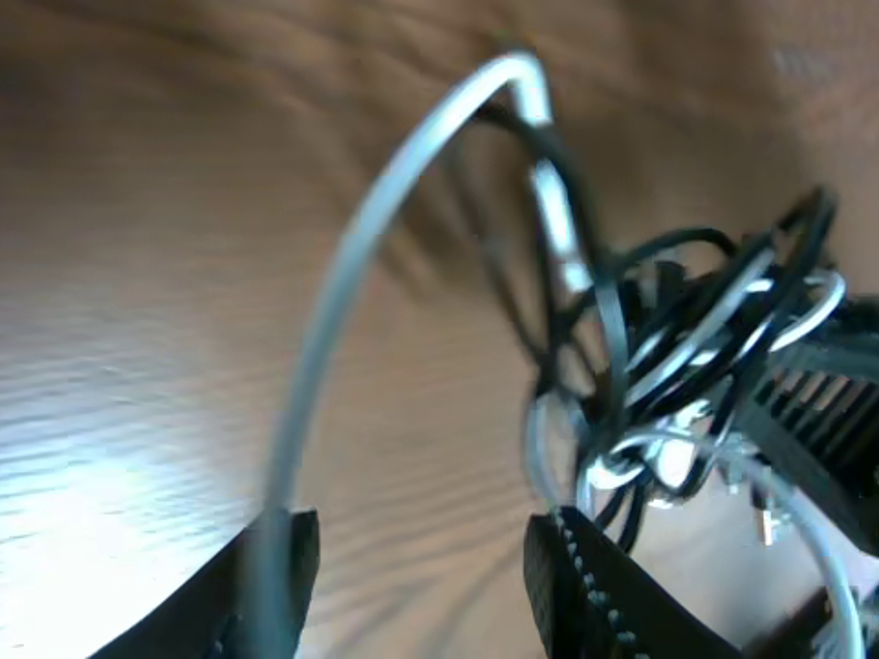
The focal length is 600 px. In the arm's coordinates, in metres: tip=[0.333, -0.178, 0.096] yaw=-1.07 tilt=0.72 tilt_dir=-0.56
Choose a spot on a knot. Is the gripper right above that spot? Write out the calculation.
Knot: pixel (676, 368)
Spot straight below the gripper: (204, 405)
Error right in the image ~ 0.096 m
Error up in the image ~ 0.016 m
Image right, in the arm's axes = (cos(yaw), sin(yaw)) = (cos(-1.07), sin(-1.07)) = (0.480, -0.877)
Image up, in the arm's axes = (-sin(yaw), cos(yaw)) = (0.877, 0.480)
Move = error right * image right + error up * image up = 0.096 * (0.480, -0.877) + 0.016 * (0.877, 0.480) = (0.060, -0.077) m
Goal = tip + move = (0.333, -0.178) + (0.060, -0.077) = (0.393, -0.255) m
Distance to move = sqrt(0.060**2 + (-0.077)**2) = 0.098 m
Lined up (within 0.02 m)? 0.098 >= 0.02, so no
